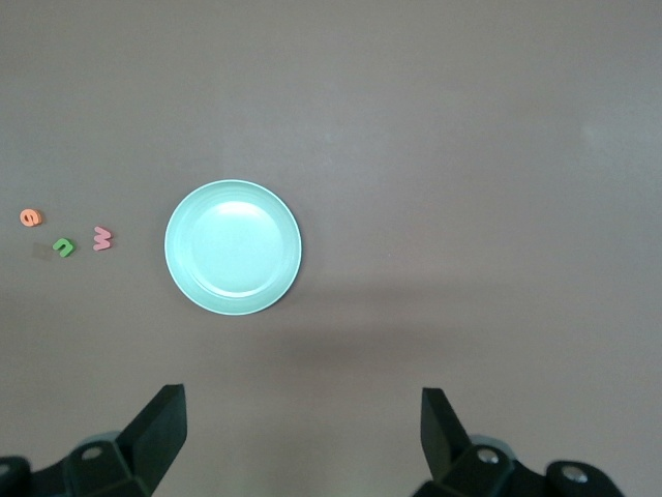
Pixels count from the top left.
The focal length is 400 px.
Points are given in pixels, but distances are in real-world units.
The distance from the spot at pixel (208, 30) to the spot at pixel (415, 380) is 0.613 m.
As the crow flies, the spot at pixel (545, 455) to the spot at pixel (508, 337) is 0.213 m.
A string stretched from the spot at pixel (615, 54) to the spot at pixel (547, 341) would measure 0.444 m.
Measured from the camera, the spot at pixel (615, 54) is 0.588 m away.
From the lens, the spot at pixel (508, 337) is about 0.629 m away.
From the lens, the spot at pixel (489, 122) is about 0.595 m away.
